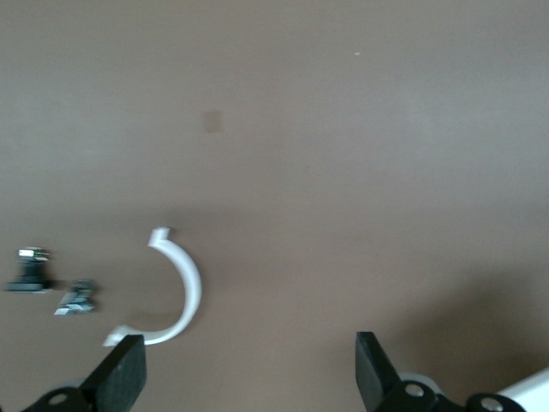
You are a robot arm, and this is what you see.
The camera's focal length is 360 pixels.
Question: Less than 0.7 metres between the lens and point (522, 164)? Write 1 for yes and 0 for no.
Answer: 1

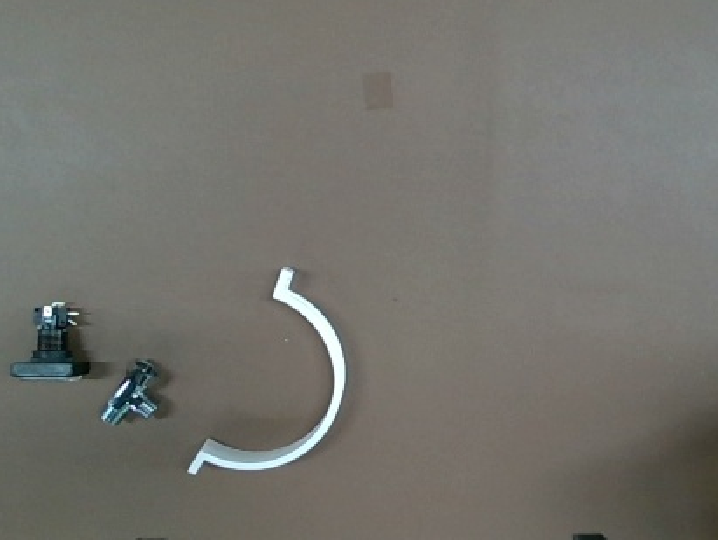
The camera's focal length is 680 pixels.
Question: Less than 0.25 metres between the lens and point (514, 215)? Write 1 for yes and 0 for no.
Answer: 0

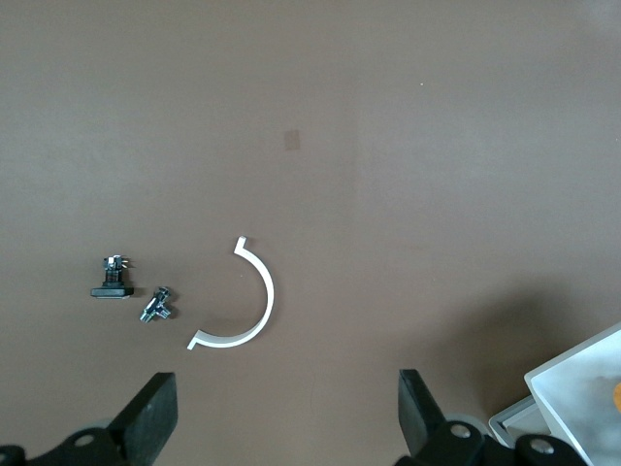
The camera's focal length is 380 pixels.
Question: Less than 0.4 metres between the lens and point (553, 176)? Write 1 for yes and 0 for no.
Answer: 0

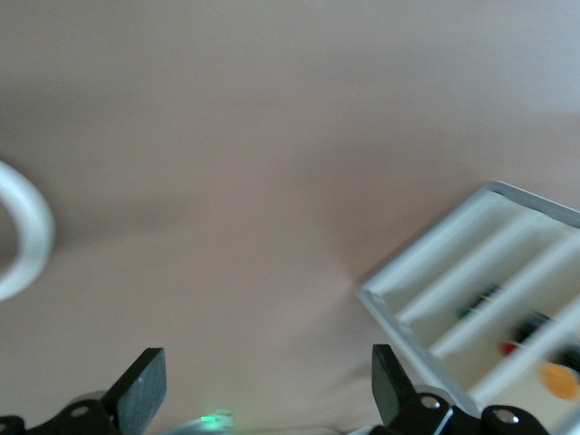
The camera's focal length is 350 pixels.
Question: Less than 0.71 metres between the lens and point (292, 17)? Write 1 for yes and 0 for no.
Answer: 1

